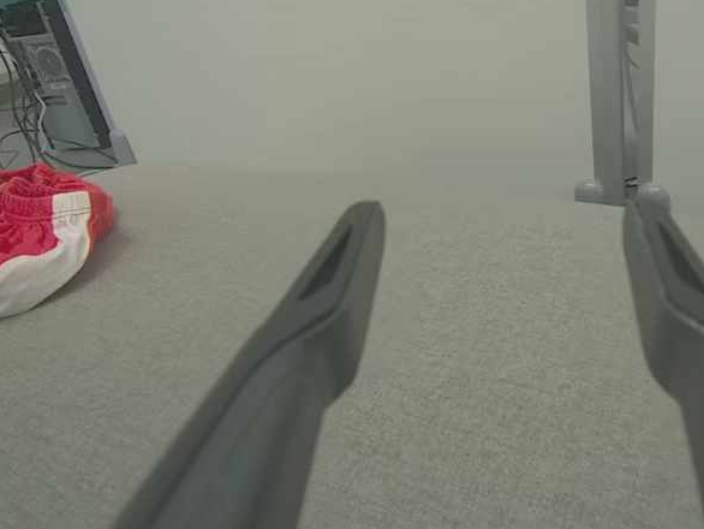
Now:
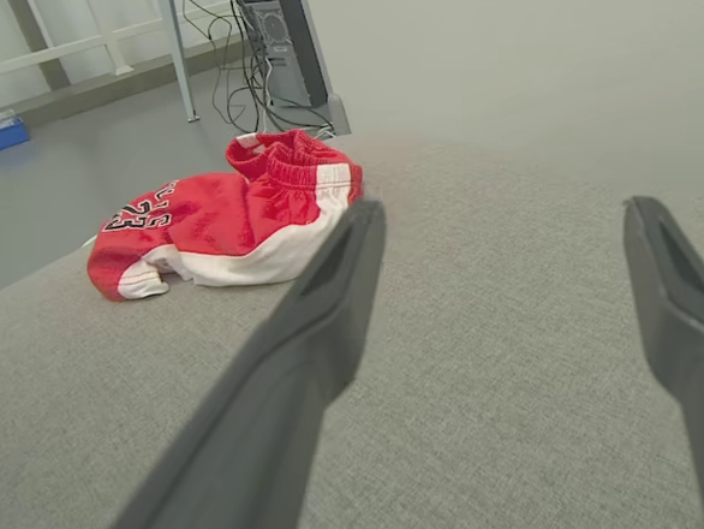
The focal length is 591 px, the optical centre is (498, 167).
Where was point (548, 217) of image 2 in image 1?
[302, 224]
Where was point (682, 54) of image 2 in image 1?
[452, 73]
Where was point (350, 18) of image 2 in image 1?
[129, 49]
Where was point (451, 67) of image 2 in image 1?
[241, 95]
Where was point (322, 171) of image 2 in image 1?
[58, 200]
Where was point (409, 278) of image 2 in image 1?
[153, 293]
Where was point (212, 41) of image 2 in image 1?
out of view
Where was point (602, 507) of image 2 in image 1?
hidden
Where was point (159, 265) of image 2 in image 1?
out of view
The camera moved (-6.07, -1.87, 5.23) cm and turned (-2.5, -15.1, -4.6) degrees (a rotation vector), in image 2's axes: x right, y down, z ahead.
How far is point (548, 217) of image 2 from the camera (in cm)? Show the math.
Match in image 1: (302, 224)
Lens distortion: small
Without the rotation = (302, 224) rotated by (2.5, 15.1, 4.6) degrees = (462, 187)
Parallax in x = 462 − 548 = -86 px
Pixels from centre = 462 − 498 = -36 px
Depth = (focal length × move right − pixels from centre × move ahead) / parallax = (591 × (-6.07) − (-36) × 5.23) / (-86) = (-3587.37 − (-188.28)) / (-86) = -3399.09 / (-86) = 39.5 cm
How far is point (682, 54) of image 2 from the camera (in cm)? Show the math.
Match in image 1: (452, 73)
Lens distortion: small
Without the rotation = (452, 73) rotated by (2.5, 15.1, 4.6) degrees = (618, 47)
Parallax in x = 618 − 682 = -64 px
Pixels from centre = 618 − 498 = 120 px
Depth = (focal length × move right − pixels from centre × move ahead) / parallax = (591 × (-6.07) − 120 × 5.23) / (-64) = (-3587.37 − 627.6) / (-64) = -4214.97 / (-64) = 65.9 cm
